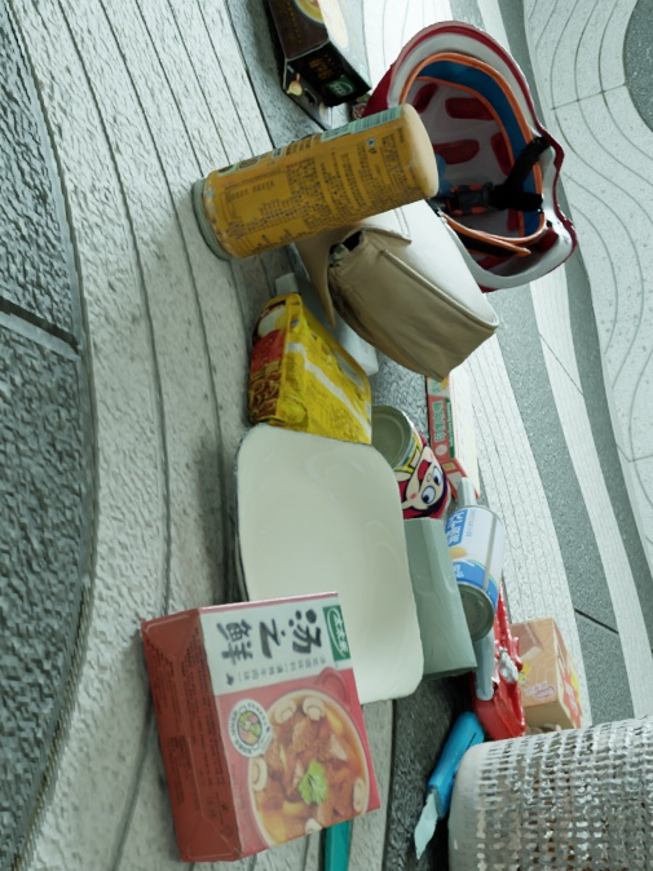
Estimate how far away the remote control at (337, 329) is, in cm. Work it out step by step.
Edges: (276, 277), (379, 368)
Real size across the view ≈ 10.3 cm
Size in pixels = sqrt((379 - 276)^2 + (368 - 277)^2) = 137 px
Focal length ≈ 1190 px
Distance = focal length * real size / size in pixels = 1190 * 10.3 / 137 = 89.5 cm
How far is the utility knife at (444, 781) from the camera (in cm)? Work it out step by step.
Edges: (478, 719), (414, 844)
Real size across the view ≈ 10.8 cm
Size in pixels = sqrt((478 - 414)^2 + (844 - 719)^2) = 140 px
Distance = focal length * real size / size in pixels = 1190 * 10.8 / 140 = 91.8 cm
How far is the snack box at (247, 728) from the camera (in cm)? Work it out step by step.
Edges: (235, 603), (277, 846)
Real size across the view ≈ 12.2 cm
Size in pixels = sqrt((277 - 235)^2 + (846 - 603)^2) = 247 px
Distance = focal length * real size / size in pixels = 1190 * 12.2 / 247 = 58.8 cm
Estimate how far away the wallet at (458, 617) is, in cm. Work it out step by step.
Edges: (447, 520), (459, 674)
Real size across the view ≈ 12.6 cm
Size in pixels = sqrt((459 - 447)^2 + (674 - 520)^2) = 154 px
Distance = focal length * real size / size in pixels = 1190 * 12.6 / 154 = 97.4 cm
